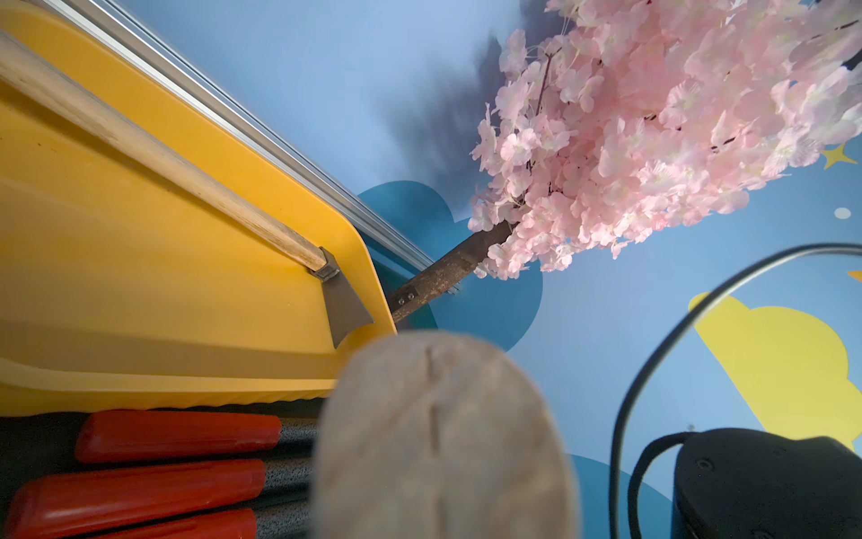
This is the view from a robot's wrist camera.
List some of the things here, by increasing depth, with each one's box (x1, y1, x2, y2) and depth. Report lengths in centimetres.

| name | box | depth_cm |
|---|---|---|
| red-handled tool | [75, 410, 317, 463] | 16.1 |
| red-handled tool | [5, 458, 312, 539] | 18.5 |
| silver metal rail | [28, 0, 434, 271] | 21.0 |
| yellow plastic tray | [0, 0, 395, 415] | 21.1 |
| pink artificial blossom tree | [469, 0, 862, 279] | 32.4 |

